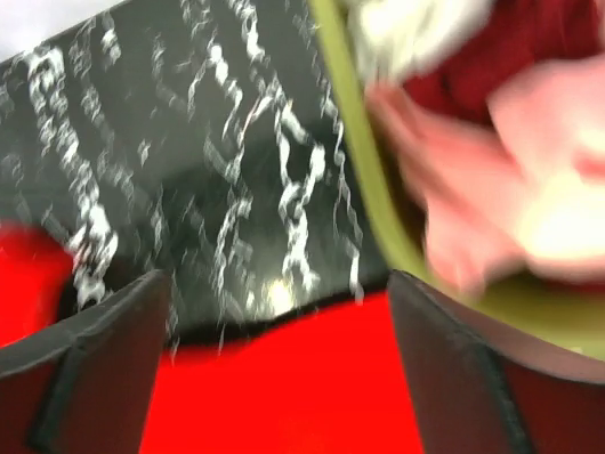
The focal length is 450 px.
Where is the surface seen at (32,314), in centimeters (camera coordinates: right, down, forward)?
(-23.6, 7.6, 37.8)

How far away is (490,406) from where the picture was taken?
0.081m

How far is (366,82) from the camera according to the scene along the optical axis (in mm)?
175

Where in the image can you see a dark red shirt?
(534,25)

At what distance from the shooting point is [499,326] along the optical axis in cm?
9.8

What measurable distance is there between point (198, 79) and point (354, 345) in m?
0.254

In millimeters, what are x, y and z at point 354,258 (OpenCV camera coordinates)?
(40, 24, 352)

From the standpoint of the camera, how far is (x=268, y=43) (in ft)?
1.152

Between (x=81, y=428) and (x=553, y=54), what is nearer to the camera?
(x=81, y=428)

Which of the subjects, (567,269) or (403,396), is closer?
(567,269)

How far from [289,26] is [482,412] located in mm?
326

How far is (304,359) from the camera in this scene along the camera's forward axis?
0.371 meters

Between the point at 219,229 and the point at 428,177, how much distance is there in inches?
9.40

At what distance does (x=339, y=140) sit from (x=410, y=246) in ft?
0.628

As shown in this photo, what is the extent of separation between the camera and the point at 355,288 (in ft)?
1.163

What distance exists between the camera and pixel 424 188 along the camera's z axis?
0.577ft

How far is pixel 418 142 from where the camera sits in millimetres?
173

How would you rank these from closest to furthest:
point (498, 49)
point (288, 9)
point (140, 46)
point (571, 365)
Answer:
point (571, 365) < point (498, 49) < point (288, 9) < point (140, 46)
